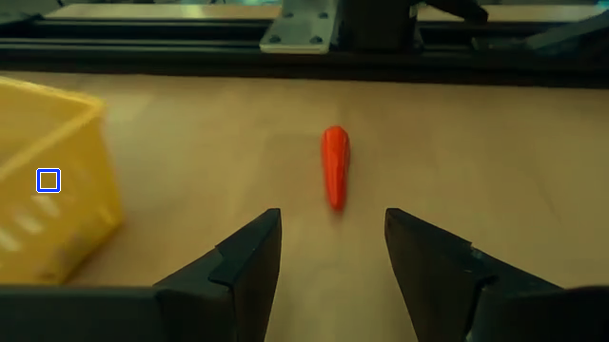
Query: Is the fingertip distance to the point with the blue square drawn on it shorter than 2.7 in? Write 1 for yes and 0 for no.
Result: 0
